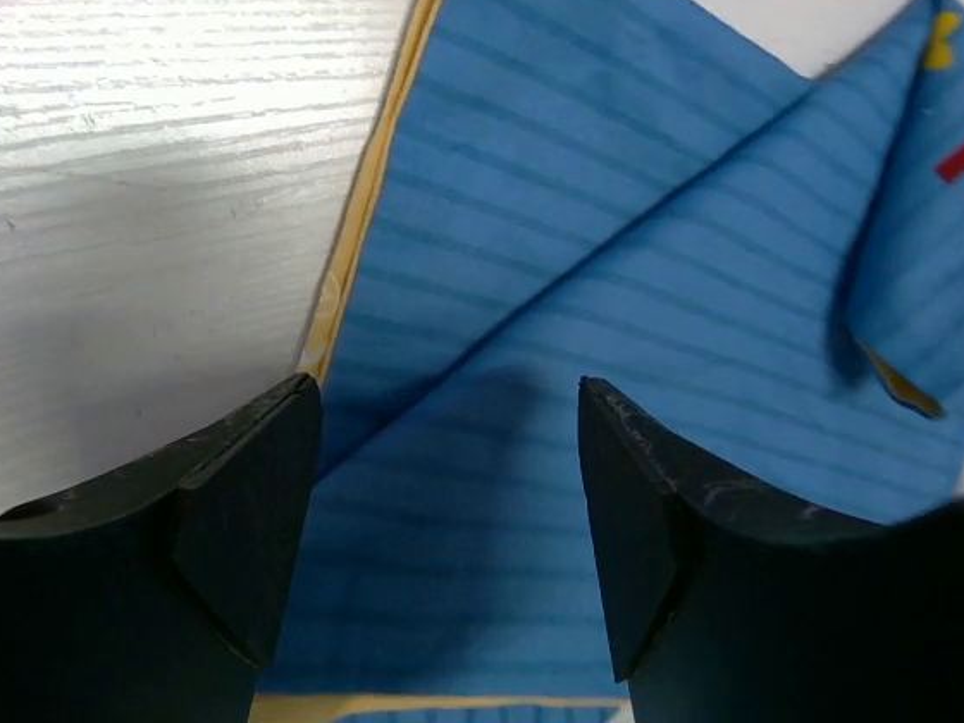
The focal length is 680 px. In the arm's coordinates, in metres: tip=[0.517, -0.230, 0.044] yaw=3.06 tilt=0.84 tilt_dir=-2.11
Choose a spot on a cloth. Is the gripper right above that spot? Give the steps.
Cloth: pixel (605, 190)
Going straight down, the gripper lands at: (422, 378)
Error right in the picture ≈ 0.055 m
Error up in the picture ≈ 0.045 m
Picture right, in the arm's axes = (cos(yaw), sin(yaw)) = (cos(3.06), sin(3.06)) = (-0.997, 0.082)
Picture up, in the arm's axes = (-sin(yaw), cos(yaw)) = (-0.082, -0.997)
Move = error right * picture right + error up * picture up = 0.055 * (-0.997, 0.082) + 0.045 * (-0.082, -0.997) = (-0.059, -0.040) m
Goal = tip + move = (0.517, -0.230) + (-0.059, -0.040) = (0.458, -0.270) m
Length of the move = sqrt((-0.059)^2 + (-0.040)^2) = 0.071 m
Lined up (within 0.02 m)? 0.071 >= 0.02, so no
